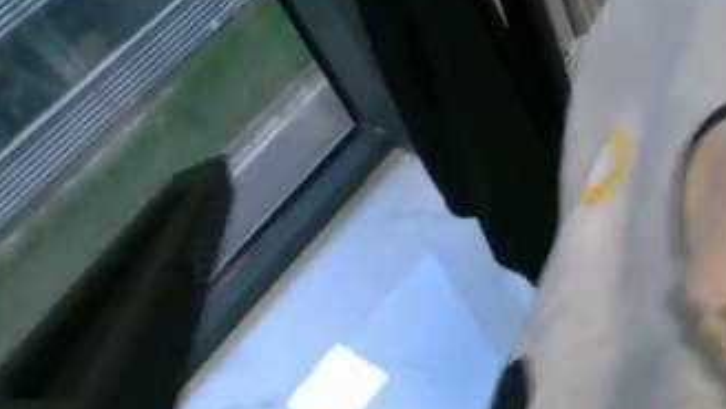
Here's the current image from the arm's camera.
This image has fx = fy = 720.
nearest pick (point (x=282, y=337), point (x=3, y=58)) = point (x=3, y=58)
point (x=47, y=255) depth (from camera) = 1.21 m
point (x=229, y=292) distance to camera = 1.40 m
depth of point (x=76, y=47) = 1.14 m
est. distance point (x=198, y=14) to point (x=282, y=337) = 0.57 m
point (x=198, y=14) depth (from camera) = 1.26 m
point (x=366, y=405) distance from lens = 1.16 m
